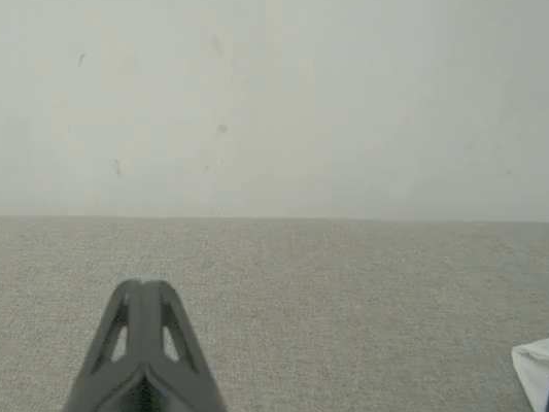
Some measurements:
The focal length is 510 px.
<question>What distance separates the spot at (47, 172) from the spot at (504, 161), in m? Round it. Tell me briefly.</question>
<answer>Looks like 0.53 meters.</answer>
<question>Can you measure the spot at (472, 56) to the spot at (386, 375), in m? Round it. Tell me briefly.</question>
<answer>About 0.39 meters, straight-line.</answer>
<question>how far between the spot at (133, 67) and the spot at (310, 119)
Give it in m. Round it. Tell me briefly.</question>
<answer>About 0.20 meters apart.</answer>
